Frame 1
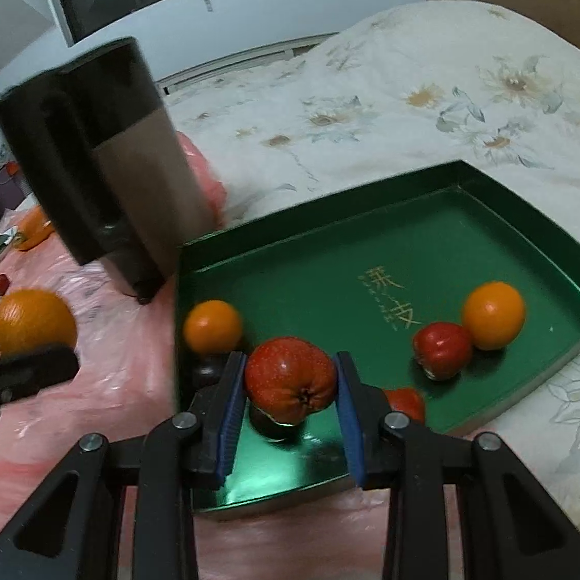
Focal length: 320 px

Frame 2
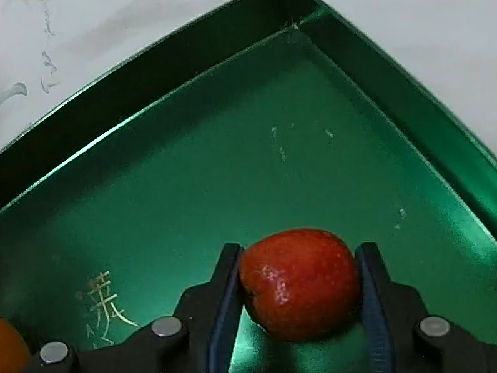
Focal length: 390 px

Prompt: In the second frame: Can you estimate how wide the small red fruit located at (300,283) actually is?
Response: 3.3 cm

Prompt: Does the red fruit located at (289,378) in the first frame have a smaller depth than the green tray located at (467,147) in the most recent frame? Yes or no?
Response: yes

